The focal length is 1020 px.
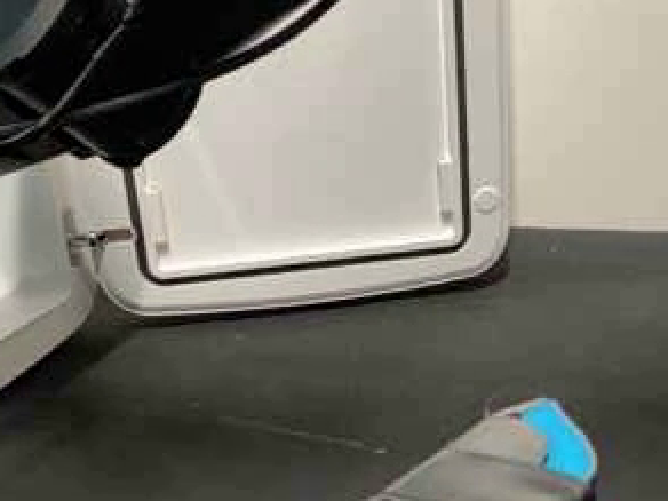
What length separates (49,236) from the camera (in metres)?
0.637

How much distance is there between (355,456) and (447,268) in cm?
22.9

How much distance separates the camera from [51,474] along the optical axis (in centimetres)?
48.1

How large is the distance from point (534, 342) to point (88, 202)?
29.0cm

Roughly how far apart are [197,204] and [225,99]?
6.9 centimetres

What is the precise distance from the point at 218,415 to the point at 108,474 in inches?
2.78

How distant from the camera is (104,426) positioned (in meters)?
0.527

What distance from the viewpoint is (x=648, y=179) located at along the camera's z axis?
767 millimetres

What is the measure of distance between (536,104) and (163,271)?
1.037 ft

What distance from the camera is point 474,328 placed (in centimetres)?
61.4

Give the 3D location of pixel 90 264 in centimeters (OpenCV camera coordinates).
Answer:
(-15.5, 1.0, 66.5)

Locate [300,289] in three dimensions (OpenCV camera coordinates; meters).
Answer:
(-0.021, 0.026, 0.666)

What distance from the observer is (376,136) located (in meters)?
0.661

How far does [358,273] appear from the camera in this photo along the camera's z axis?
66.7 centimetres

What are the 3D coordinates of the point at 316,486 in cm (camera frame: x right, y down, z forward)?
(-0.8, 10.5, 44.8)

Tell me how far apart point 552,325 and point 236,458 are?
225 millimetres

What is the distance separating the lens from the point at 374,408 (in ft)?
1.707

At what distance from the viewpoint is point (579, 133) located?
0.778 metres
